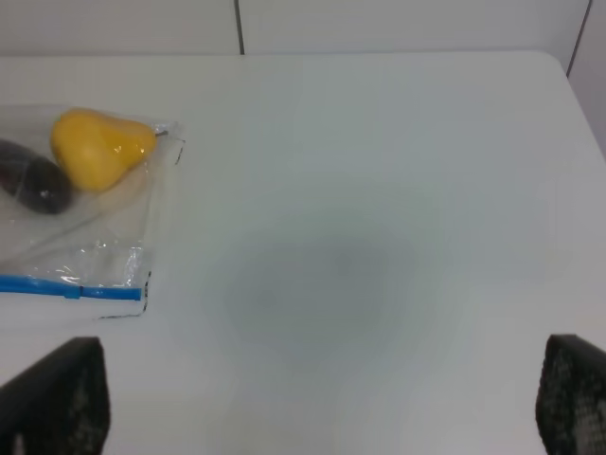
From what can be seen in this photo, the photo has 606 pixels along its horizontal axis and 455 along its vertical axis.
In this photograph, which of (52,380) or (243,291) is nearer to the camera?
(52,380)

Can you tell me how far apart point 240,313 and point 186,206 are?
0.419 feet

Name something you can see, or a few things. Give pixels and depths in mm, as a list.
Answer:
- pear (96, 146): 464 mm

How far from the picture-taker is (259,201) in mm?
510

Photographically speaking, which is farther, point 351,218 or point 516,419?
point 351,218

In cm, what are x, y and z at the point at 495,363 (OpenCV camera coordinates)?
(13.2, 9.0, 39.2)

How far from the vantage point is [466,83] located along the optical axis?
2.006 feet

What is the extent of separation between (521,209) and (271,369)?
250mm

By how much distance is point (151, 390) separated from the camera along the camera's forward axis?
0.401m

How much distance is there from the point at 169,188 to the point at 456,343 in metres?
0.289

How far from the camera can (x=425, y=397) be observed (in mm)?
378

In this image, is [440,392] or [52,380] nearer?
[52,380]

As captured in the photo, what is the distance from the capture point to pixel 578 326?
1.328ft

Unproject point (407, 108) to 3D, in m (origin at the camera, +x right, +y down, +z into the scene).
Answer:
(0.110, -0.126, 0.589)

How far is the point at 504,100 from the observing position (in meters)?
0.587

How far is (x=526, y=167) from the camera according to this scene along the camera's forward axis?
0.519 meters

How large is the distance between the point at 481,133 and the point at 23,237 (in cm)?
43.0

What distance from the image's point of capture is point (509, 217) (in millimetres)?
480
